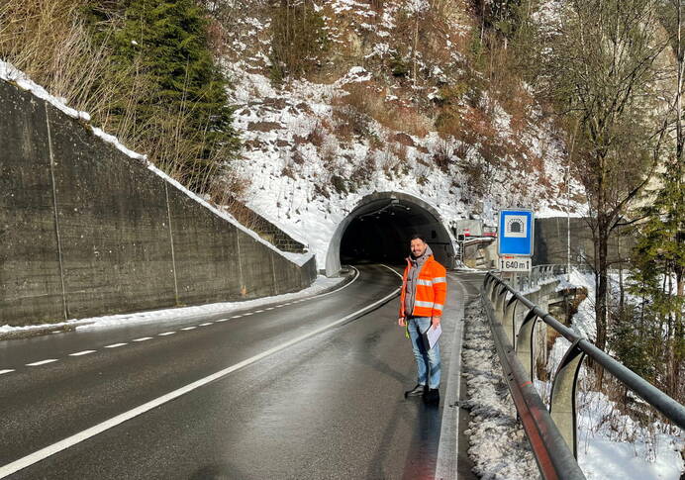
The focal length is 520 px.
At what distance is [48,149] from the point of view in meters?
12.5

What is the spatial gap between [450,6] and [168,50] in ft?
177

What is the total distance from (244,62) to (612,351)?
1624 inches

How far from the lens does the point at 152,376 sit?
7332 millimetres

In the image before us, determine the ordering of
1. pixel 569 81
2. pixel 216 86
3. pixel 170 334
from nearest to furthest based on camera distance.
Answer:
1. pixel 170 334
2. pixel 569 81
3. pixel 216 86

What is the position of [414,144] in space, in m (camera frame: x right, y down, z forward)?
(6.65, -8.81, 47.75)

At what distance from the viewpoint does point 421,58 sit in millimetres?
57312

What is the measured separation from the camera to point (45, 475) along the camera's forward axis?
12.8 ft

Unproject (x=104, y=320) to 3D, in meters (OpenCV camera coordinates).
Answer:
(-6.10, 2.06, 13.21)

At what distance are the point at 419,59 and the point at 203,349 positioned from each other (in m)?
53.5

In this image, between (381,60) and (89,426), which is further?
(381,60)

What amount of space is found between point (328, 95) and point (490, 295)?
39996mm

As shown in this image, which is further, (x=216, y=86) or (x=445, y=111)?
(x=445, y=111)

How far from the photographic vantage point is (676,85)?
1983 cm

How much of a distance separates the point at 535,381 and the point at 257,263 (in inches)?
651

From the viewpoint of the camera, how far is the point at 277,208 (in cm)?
3753

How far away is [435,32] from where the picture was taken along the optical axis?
61.0 metres

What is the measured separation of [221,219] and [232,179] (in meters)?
10.6

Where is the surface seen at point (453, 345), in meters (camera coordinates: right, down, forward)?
(2.22, 2.11, 10.29)

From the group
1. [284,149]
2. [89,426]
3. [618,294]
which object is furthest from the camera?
[284,149]

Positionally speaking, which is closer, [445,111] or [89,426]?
[89,426]

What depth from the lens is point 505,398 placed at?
20.1ft

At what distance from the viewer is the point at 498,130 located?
178 feet
